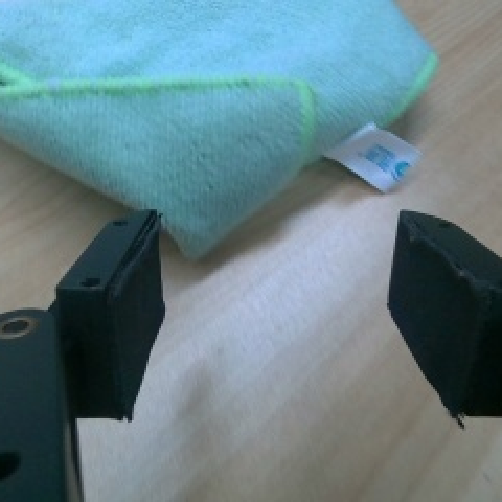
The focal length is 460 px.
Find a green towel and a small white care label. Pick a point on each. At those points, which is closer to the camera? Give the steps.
Green towel: at (176, 99), depth ≈ 15.3 cm
Small white care label: at (373, 151), depth ≈ 18.2 cm
Comparison: 15.3 < 18.2
Closer: green towel
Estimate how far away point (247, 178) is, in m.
0.158
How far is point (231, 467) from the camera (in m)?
0.136
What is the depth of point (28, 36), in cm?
19.3
